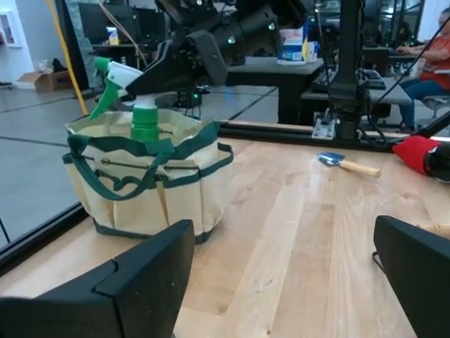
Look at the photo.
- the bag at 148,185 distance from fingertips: 23.9 cm
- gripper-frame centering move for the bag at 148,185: left by 11.9 cm; down by 6.3 cm
